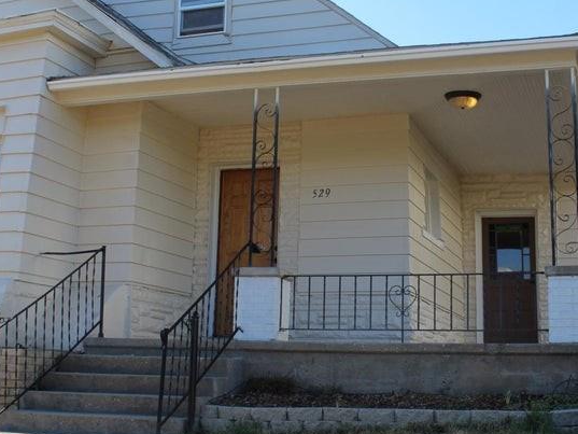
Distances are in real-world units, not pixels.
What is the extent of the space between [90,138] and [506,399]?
5764mm

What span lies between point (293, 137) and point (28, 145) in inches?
125

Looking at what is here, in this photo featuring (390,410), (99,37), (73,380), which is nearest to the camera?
(390,410)

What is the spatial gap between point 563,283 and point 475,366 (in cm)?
105

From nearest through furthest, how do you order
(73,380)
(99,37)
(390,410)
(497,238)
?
(390,410), (73,380), (99,37), (497,238)

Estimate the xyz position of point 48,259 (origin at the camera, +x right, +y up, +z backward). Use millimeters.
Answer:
(-2595, -453, -10137)

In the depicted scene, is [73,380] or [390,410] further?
[73,380]

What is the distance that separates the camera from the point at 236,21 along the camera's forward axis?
12.6 meters

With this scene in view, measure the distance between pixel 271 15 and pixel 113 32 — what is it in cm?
227

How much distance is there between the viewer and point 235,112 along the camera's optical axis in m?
11.2

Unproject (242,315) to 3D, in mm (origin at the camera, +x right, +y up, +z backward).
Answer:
(-448, -946, -9082)

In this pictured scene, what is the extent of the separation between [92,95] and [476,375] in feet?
16.9

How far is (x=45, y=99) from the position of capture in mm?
10219

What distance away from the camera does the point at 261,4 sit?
40.9 ft

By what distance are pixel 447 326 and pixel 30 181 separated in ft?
18.7

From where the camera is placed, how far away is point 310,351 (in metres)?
8.52

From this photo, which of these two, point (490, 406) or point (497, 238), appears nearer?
point (490, 406)

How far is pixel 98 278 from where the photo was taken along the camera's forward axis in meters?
10.4

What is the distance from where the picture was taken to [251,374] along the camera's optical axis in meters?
8.65

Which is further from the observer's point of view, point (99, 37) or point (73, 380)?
point (99, 37)

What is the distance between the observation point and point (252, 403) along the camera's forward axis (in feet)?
25.9

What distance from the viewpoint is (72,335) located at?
10076 millimetres

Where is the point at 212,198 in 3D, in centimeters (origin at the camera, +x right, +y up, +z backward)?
(-96, 23, -1173)
